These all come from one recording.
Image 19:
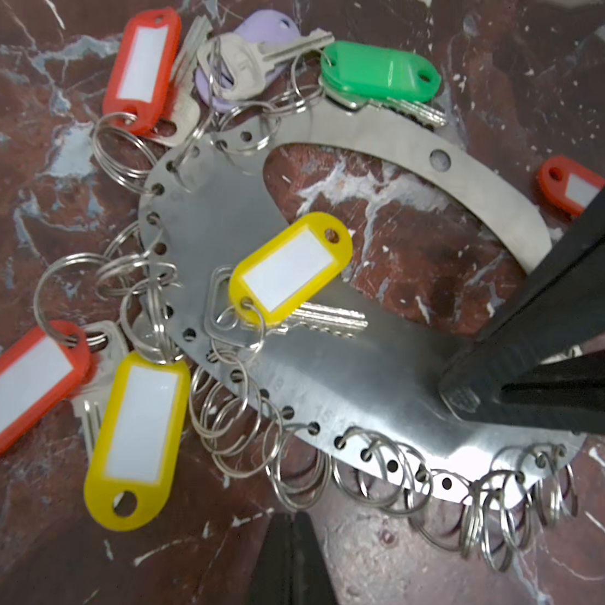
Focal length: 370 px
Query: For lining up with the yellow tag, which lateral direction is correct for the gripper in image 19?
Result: left
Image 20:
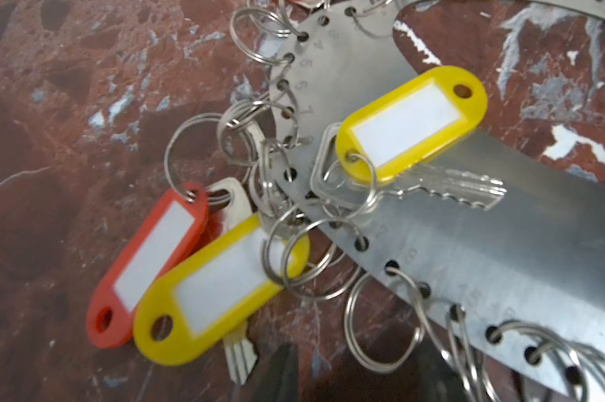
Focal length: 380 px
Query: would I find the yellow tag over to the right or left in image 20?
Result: right
